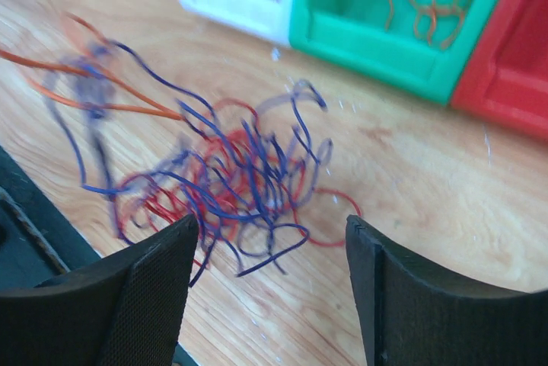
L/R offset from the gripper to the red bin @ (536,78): 5 inches to the right
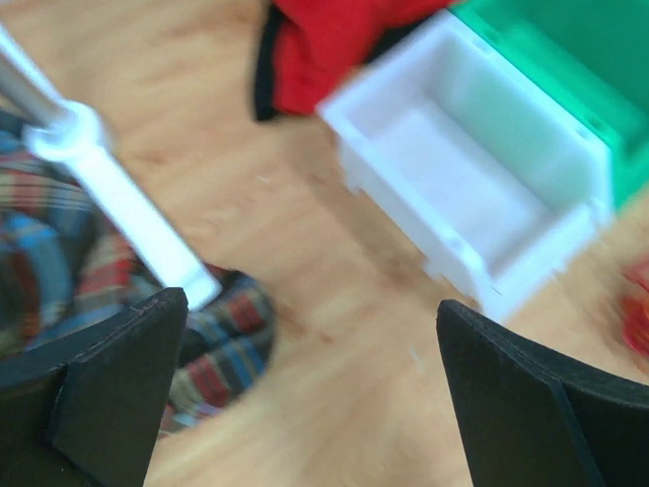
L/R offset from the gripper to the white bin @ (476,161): 5 inches to the right
